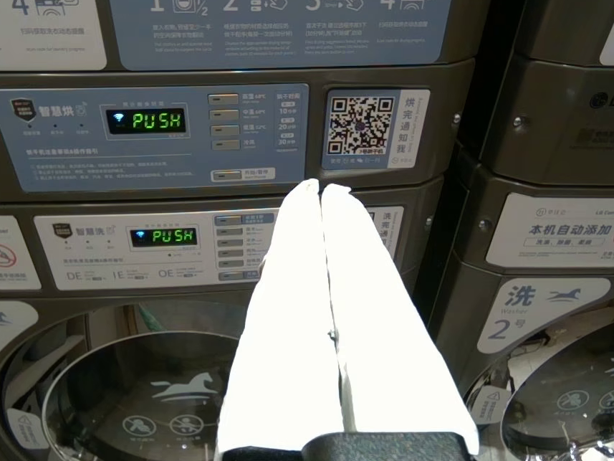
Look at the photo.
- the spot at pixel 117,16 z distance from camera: 14 inches
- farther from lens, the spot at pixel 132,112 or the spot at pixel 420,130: The spot at pixel 420,130
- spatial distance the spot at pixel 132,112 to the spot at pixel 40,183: 5 inches
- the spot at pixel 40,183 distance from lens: 18 inches
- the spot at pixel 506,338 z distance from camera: 27 inches
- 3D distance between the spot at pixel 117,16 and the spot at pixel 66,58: 2 inches
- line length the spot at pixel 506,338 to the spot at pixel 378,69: 18 inches
